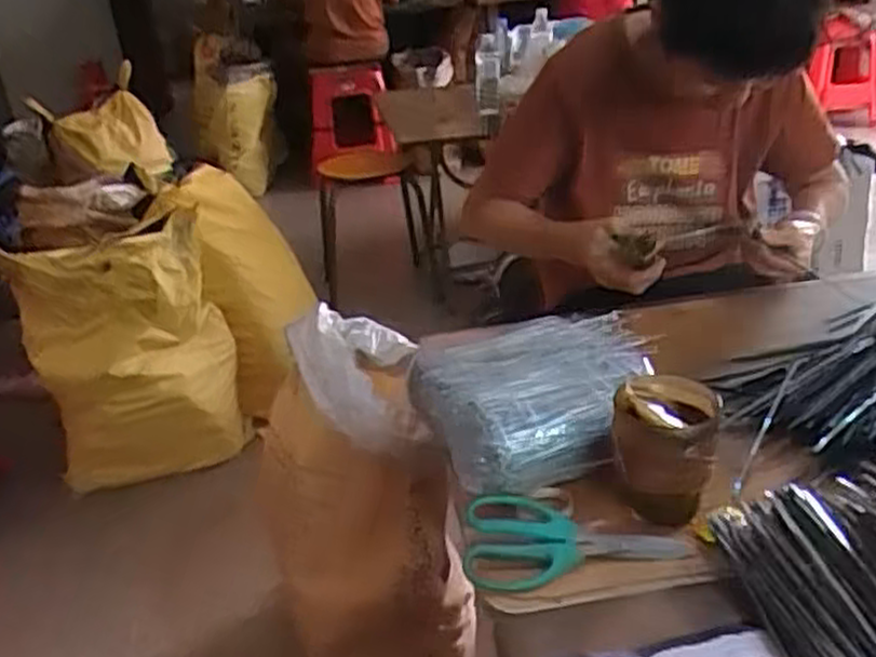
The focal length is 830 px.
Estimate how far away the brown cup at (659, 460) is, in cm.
71.0
